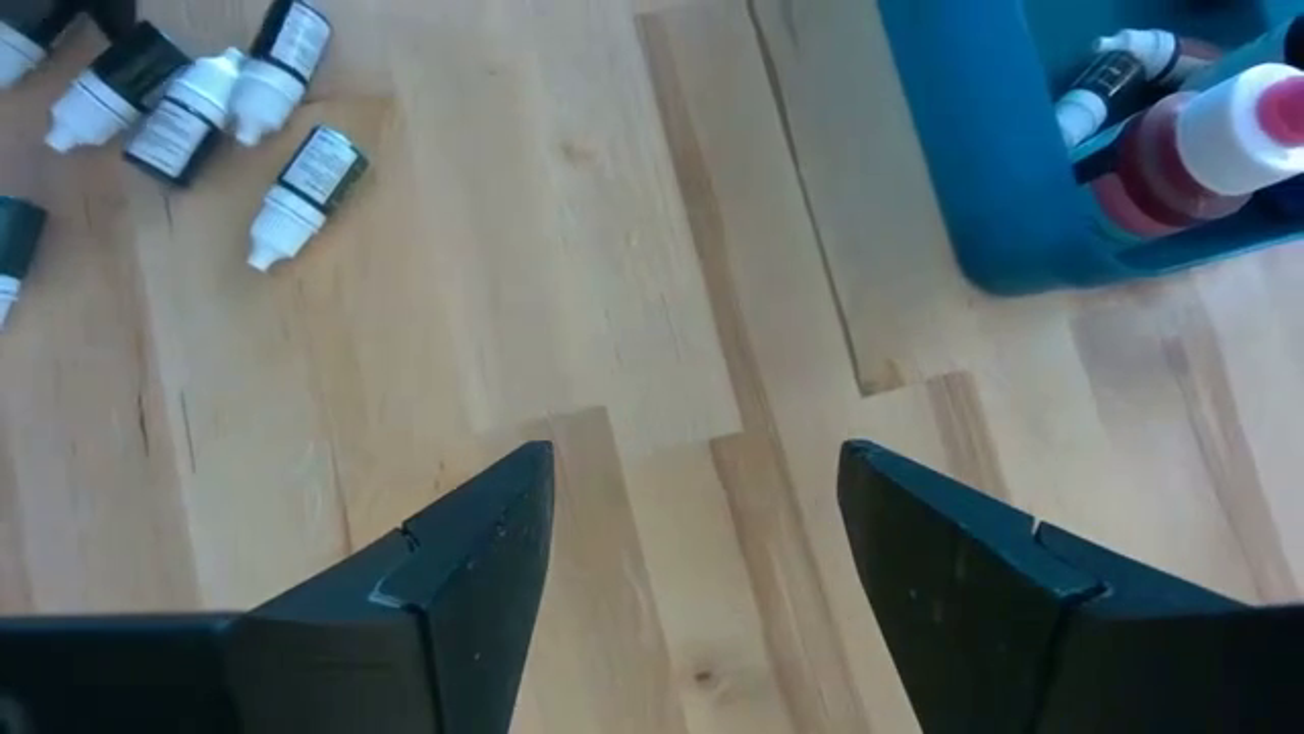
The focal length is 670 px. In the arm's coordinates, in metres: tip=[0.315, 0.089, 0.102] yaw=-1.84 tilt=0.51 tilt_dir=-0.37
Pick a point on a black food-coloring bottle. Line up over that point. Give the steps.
Black food-coloring bottle: at (102, 102)
Where the gripper would land: (661, 471)
Offset right in the image ≈ -0.171 m
Offset up in the image ≈ 0.109 m
Image right, in the arm's axes = (cos(yaw), sin(yaw)) = (cos(-1.84), sin(-1.84)) = (-0.266, -0.964)
Image up, in the arm's axes = (-sin(yaw), cos(yaw)) = (0.964, -0.266)
Move = offset right × image right + offset up × image up = -0.171 × (-0.266, -0.964) + 0.109 × (0.964, -0.266) = (0.151, 0.136) m
Target = tip + move = (0.315, 0.089) + (0.151, 0.136) = (0.466, 0.225) m
Length of the move = √(0.151² + 0.136²) = 0.203 m
Lined up before the move (within 0.02 m)? 0.203 ≥ 0.02, so no
